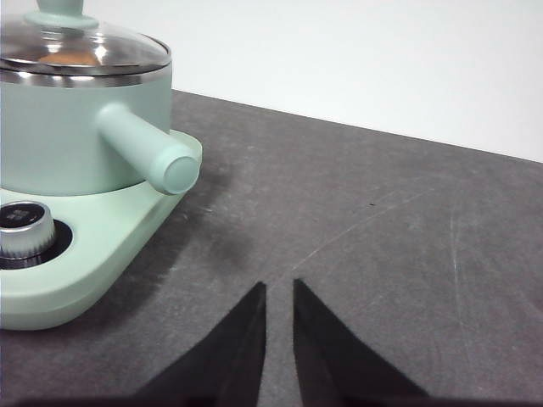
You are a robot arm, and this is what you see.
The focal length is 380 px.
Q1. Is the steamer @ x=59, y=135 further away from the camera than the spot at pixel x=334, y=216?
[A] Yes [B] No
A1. [B] No

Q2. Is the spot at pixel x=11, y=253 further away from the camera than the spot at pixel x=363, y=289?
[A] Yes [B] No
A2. [B] No

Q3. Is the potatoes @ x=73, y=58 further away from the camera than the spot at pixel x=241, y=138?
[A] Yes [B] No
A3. [B] No

